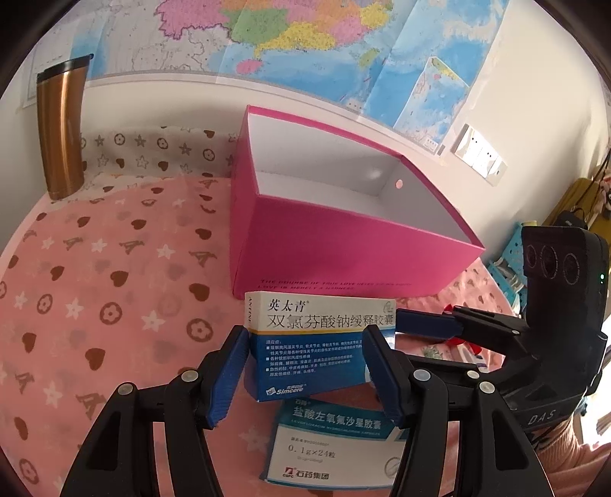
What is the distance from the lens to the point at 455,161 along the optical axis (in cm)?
43.1

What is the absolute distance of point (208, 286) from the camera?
194 millimetres

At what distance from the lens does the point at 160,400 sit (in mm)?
63

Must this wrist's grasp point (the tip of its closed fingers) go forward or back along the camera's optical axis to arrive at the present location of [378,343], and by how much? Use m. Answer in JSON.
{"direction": "back", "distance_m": 0.030}

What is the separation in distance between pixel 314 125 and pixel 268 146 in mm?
76

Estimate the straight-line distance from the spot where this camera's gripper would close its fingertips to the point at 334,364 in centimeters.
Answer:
2.7

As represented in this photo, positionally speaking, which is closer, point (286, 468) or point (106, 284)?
point (286, 468)

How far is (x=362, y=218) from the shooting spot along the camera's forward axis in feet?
0.500

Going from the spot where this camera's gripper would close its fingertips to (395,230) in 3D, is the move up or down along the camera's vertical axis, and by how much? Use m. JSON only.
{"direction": "up", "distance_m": 0.064}

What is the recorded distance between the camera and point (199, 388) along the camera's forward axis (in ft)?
0.228

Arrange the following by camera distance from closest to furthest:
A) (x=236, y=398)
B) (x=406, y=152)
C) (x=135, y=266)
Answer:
(x=236, y=398) < (x=135, y=266) < (x=406, y=152)

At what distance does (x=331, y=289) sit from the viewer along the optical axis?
0.217 m

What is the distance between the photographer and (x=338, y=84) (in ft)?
0.945

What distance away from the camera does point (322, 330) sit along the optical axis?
12.8 cm

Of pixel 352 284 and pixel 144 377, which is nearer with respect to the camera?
pixel 144 377

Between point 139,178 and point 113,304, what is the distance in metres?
0.211

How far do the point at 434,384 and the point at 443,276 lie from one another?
23.4cm

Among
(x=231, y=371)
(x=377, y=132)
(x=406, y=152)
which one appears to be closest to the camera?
(x=231, y=371)

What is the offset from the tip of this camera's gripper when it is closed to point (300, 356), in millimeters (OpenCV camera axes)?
(-3, 12, -11)

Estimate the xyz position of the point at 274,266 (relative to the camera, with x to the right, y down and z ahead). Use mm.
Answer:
(-23, -2, 171)

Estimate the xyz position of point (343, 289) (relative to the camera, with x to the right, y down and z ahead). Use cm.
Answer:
(3.5, 2.0, 22.2)

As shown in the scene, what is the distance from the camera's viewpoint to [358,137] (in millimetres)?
334

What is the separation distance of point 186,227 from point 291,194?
6.48 inches

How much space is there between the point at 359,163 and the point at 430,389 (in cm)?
38.7

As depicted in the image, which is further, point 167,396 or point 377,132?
point 377,132

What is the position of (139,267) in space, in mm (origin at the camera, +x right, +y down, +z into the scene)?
(-152, -2, 176)

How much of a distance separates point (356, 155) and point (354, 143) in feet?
0.073
